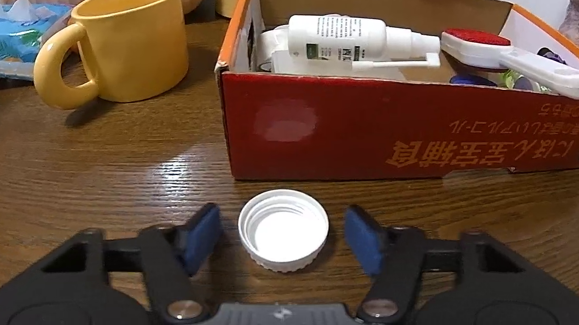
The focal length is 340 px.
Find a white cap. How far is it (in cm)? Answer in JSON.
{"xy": [284, 236], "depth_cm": 14.6}
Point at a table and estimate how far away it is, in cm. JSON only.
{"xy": [61, 180], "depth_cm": 17.9}
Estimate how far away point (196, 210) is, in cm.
17.1
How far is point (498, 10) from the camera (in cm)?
33.1
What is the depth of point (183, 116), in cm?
23.5
